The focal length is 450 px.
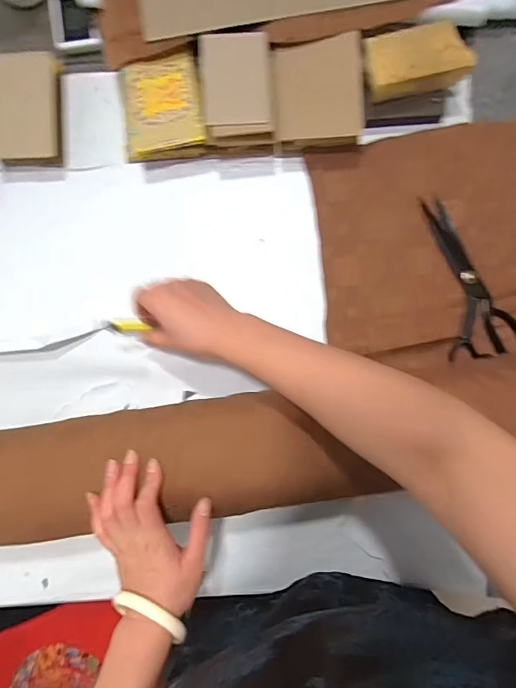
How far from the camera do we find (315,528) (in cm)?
60.8

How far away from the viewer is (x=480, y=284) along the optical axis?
57.4cm

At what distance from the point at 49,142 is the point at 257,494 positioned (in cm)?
50.0

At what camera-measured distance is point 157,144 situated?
54.9 centimetres

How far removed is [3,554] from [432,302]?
669mm

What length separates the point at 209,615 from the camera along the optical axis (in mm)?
559

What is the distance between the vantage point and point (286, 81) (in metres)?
0.536

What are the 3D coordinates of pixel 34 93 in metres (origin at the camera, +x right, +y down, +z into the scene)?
(-0.277, -0.312, 0.555)

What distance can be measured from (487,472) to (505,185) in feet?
1.484

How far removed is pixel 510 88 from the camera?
1.913 ft

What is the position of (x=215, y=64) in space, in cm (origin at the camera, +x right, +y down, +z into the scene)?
(-4.9, -32.2, 51.4)

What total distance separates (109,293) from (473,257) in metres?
0.488

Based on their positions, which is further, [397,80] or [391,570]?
[391,570]

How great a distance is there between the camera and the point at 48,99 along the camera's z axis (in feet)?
1.835

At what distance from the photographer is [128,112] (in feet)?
1.862

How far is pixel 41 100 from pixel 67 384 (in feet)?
1.195

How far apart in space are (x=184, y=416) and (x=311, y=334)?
0.668ft

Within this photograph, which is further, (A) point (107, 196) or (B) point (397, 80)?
(A) point (107, 196)

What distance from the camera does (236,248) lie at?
23.50 inches

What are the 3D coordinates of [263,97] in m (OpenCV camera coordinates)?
(0.007, -0.292, 0.527)

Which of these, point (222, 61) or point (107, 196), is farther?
point (107, 196)
